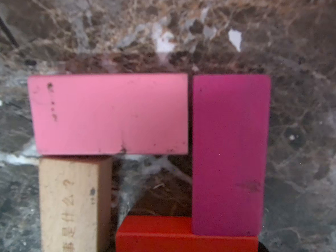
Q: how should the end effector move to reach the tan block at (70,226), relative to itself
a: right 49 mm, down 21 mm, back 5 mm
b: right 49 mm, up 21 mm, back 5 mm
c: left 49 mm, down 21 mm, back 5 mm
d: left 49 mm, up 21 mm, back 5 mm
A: d
